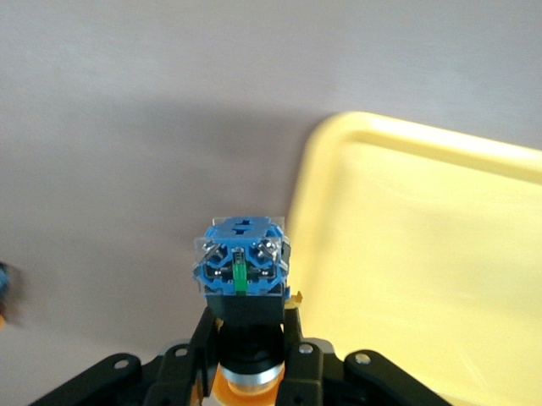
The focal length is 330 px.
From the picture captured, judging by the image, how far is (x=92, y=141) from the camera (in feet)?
1.03

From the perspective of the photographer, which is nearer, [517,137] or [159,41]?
[517,137]

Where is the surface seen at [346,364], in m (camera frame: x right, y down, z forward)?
(0.024, 0.053, 0.108)

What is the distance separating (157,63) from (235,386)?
26.2 cm

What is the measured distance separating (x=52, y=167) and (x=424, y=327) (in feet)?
1.30

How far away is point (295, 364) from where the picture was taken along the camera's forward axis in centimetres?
10.7

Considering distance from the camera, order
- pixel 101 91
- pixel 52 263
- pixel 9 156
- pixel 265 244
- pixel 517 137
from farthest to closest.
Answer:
pixel 52 263, pixel 9 156, pixel 101 91, pixel 517 137, pixel 265 244

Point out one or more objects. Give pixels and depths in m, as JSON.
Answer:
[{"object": "blue joystick module", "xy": [244, 271], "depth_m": 0.119}]

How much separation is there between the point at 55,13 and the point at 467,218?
15.74 inches

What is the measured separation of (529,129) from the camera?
0.25 m

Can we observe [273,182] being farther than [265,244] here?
Yes

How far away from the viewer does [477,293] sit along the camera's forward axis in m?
0.29

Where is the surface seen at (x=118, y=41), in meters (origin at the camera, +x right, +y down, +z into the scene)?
(-0.135, -0.143, 0.285)

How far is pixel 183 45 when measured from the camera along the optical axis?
0.28 metres

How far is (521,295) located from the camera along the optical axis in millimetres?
281

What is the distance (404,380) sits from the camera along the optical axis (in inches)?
3.85

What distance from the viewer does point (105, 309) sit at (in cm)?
36.1

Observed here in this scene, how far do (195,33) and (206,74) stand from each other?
0.03m
